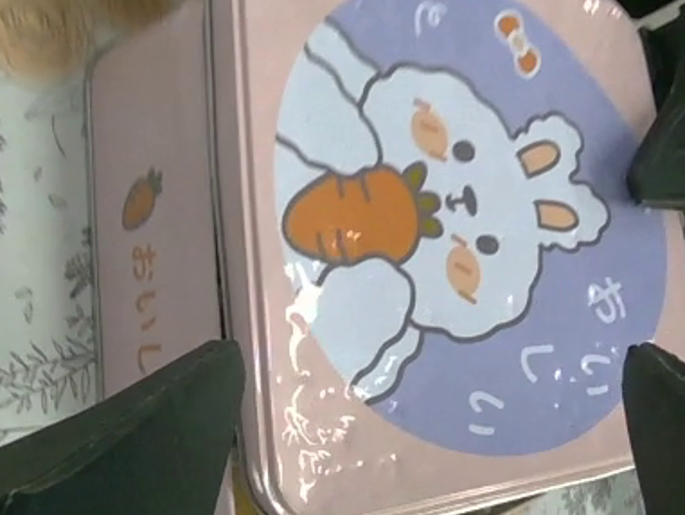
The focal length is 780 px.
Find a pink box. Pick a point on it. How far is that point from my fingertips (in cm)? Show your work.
Where the fingertips would meet: pixel (433, 354), depth: about 14.9 cm
Pink box: pixel (369, 123), depth: about 23.8 cm
Forward = object depth - fingertip depth = 23.8 - 14.9 = 8.9 cm
Right of the fingertips: about -2.1 cm
Down from the fingertips: about -6.0 cm
Distance = sqrt(forward^2 + right^2 + down^2) = sqrt(8.9^2 + (-2.1)^2 + (-6.0)^2) = 10.9 cm
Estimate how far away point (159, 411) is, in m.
0.10
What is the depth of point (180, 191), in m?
0.22
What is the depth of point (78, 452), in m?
0.09
